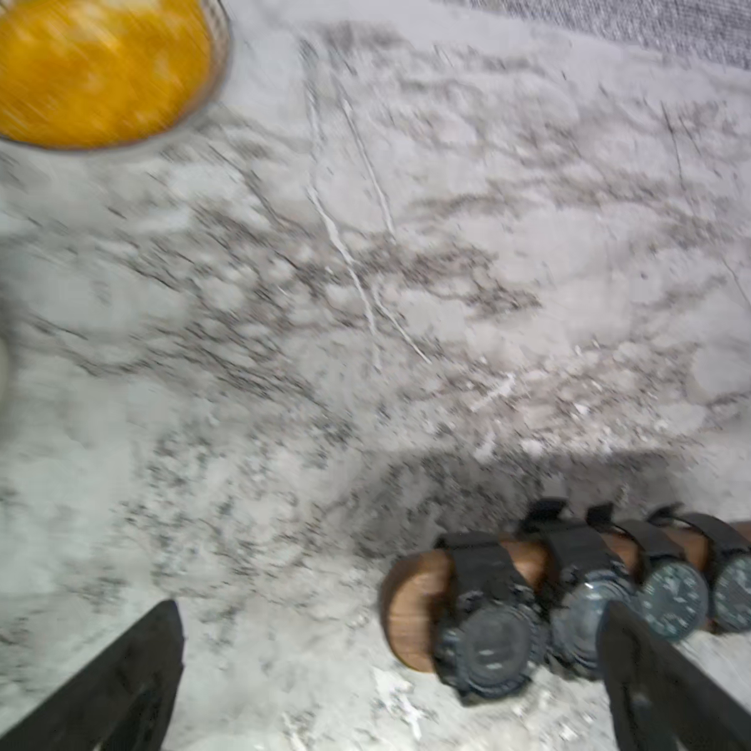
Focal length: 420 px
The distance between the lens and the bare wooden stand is 0.19 m.
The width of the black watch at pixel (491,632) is 0.04 m.
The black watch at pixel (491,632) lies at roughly 0.18 m from the camera.
